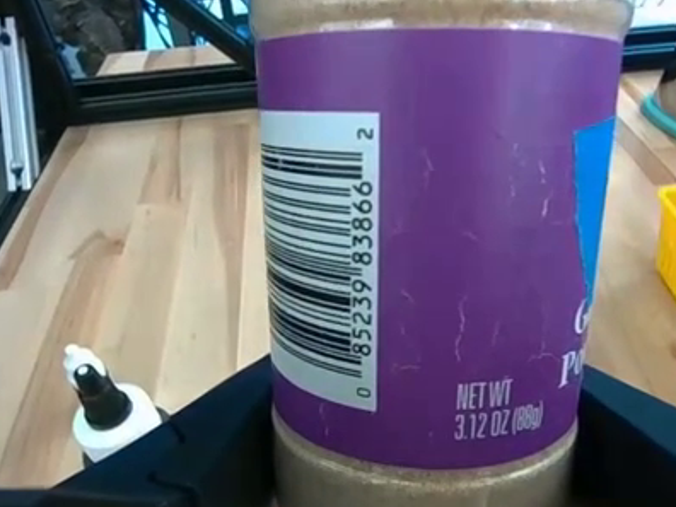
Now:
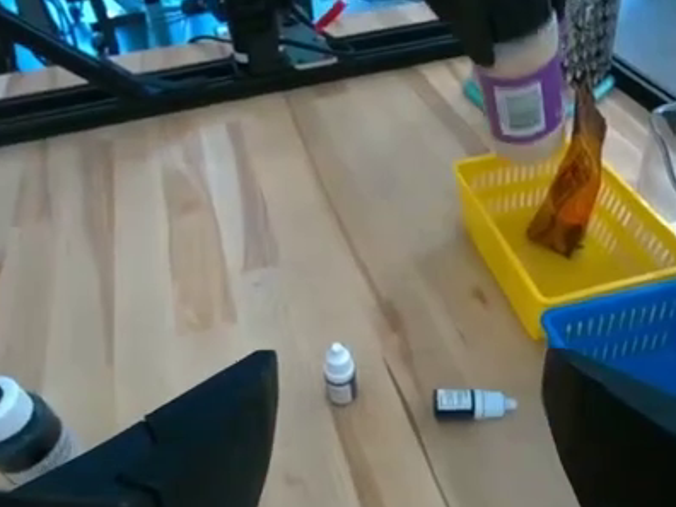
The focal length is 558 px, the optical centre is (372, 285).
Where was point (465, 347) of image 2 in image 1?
hidden
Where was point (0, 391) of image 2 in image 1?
[130, 406]
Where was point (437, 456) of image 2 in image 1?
out of view
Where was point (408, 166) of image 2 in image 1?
hidden
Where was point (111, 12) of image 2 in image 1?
[236, 10]
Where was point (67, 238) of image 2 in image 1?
[194, 222]
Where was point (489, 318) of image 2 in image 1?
out of view
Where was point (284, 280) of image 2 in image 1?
hidden
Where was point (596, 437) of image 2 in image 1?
on the gripper
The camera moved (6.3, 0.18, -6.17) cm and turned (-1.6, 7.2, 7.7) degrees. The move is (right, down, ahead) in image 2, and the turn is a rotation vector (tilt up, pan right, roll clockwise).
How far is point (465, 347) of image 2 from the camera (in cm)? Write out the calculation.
In image 1: hidden, so can't triangulate
Depth ≈ 37.3 cm
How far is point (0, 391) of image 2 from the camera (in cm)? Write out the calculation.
In image 1: (130, 406)
Lens distortion: small
With the camera's turn undone = (130, 406) rotated by (1.6, -7.2, -7.7) degrees = (63, 435)
Disparity in x = 63 - 0 = 63 px
Pixels from centre = 63 - 372 = -309 px
Depth = (focal length × move right - pixels from centre × move ahead) / disparity = (558 × 6.3 - (-309) × (-6.17)) / 63 = (3515.4 - 1906.53) / 63 = 1608.87 / 63 = 25.5 cm
